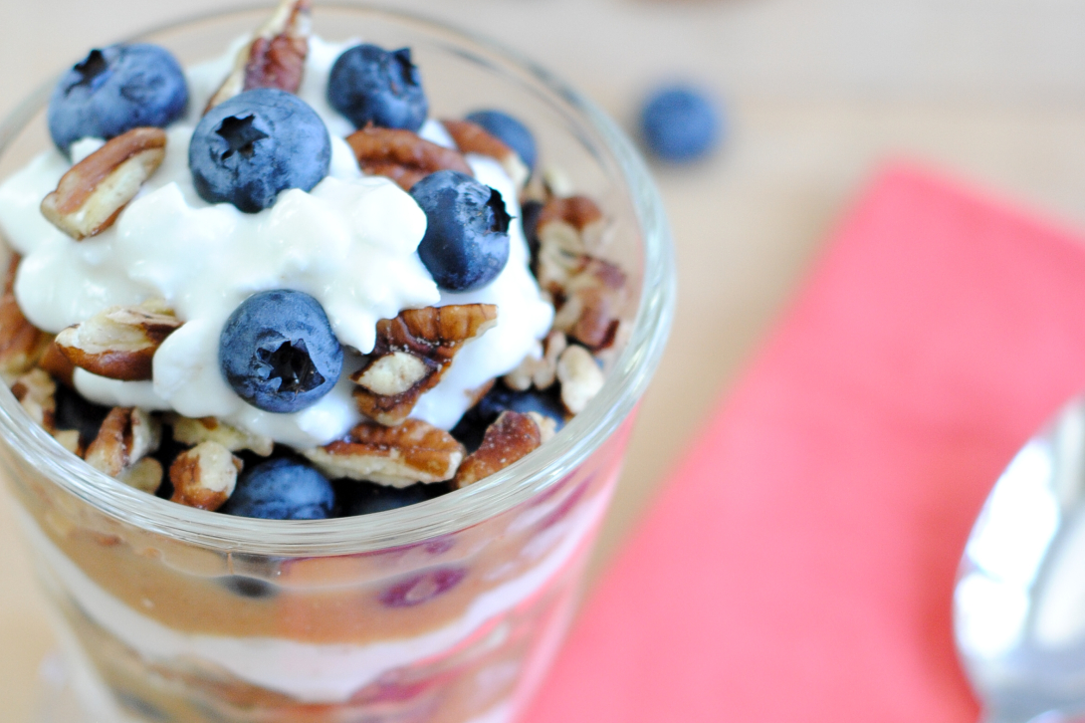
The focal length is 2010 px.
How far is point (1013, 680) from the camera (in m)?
0.281
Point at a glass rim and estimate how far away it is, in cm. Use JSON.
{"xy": [352, 524], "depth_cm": 20.1}
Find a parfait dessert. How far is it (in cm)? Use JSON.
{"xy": [297, 419], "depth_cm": 20.6}
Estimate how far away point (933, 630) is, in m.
0.292
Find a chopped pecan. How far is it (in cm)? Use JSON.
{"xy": [391, 454], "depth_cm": 20.7}
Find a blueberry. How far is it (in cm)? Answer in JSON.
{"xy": [258, 149], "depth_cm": 20.5}
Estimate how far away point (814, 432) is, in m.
0.308
